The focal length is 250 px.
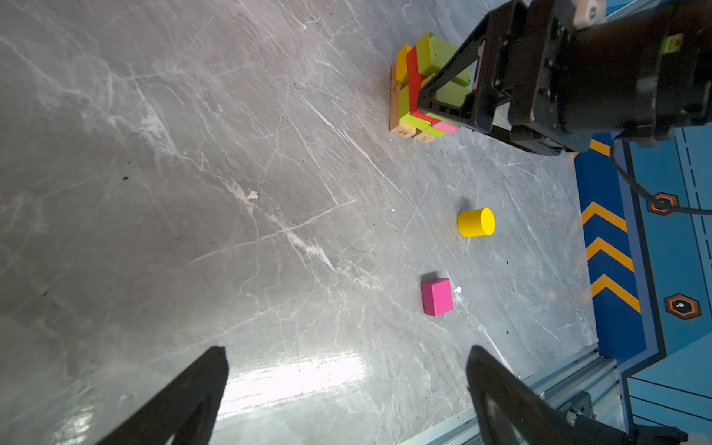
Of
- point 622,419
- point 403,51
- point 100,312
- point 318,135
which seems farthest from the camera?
point 622,419

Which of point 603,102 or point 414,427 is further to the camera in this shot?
point 414,427

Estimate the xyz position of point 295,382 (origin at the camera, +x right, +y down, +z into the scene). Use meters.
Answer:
(-0.038, 0.113, 0.184)

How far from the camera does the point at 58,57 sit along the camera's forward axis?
0.136 metres

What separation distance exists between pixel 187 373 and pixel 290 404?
0.426 feet

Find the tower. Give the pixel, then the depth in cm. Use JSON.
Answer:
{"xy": [408, 111], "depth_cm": 24.2}

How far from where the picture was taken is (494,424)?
8.1cm

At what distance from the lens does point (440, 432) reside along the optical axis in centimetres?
25.9

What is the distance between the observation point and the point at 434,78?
0.688ft

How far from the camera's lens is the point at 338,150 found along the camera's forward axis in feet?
0.747

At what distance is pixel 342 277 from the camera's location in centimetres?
21.5

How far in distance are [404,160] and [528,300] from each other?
304 mm

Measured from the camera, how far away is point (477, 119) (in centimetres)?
16.3

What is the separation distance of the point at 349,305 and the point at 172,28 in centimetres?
22.8

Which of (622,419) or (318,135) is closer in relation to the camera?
(318,135)

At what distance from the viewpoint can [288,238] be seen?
7.60 inches

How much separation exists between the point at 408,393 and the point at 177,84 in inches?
11.89

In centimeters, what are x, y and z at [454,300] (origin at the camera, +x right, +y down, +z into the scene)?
(12.5, 9.0, 29.0)
